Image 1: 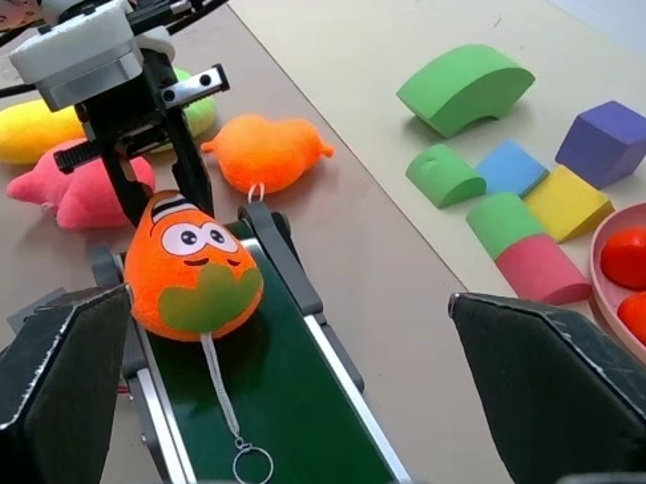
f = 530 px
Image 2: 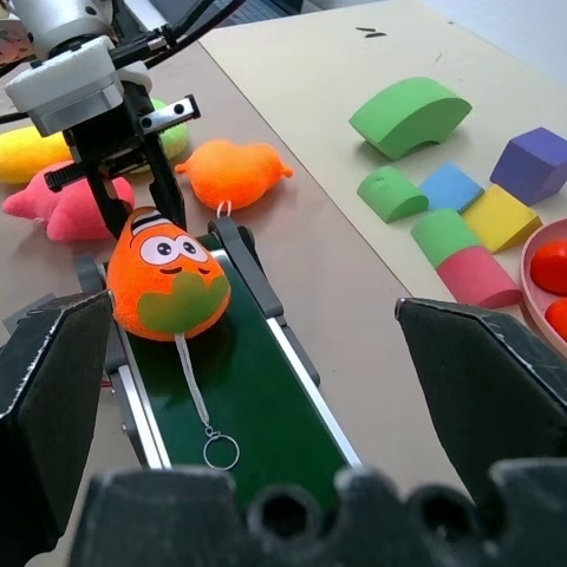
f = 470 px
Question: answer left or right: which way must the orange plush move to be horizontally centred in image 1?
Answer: Right

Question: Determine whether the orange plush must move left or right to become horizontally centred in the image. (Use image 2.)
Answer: Right

